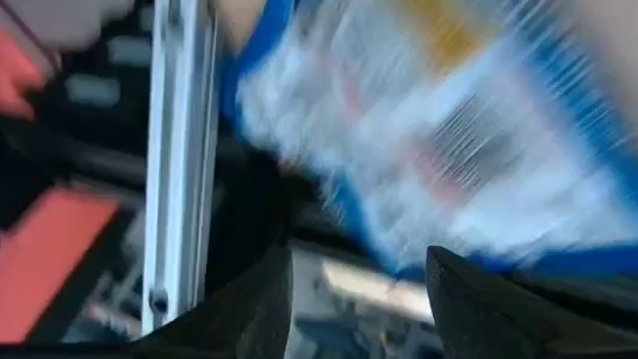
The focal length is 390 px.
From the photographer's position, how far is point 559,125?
0.110 m

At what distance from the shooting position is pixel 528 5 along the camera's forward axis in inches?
3.62

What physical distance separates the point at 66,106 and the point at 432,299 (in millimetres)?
280

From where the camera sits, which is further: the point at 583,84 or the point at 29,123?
the point at 29,123

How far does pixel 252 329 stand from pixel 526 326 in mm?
46

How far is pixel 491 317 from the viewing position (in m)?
0.071

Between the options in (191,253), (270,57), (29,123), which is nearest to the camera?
(270,57)

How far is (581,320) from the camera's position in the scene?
6.4 centimetres

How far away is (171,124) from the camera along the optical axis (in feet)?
0.537

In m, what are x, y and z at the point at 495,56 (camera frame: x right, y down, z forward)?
(0.047, -0.033, 0.103)

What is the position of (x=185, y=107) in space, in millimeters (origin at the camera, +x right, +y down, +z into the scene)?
(-54, -29, 159)

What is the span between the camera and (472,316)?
0.078 m

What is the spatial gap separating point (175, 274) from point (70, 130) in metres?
0.168

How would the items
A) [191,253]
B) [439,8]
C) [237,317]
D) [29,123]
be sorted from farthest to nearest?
[29,123] → [191,253] → [439,8] → [237,317]

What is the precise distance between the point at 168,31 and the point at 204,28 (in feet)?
0.050

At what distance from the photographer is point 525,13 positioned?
0.093m

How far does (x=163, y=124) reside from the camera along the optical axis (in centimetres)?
16.2

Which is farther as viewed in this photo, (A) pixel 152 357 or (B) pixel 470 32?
(B) pixel 470 32

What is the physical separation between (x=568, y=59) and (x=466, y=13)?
1.13 inches

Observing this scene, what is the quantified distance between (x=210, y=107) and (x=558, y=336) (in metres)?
0.149

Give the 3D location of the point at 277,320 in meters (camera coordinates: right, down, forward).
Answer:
(-0.009, 0.030, 0.083)

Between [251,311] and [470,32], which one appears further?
[470,32]

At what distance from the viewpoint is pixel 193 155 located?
0.551ft
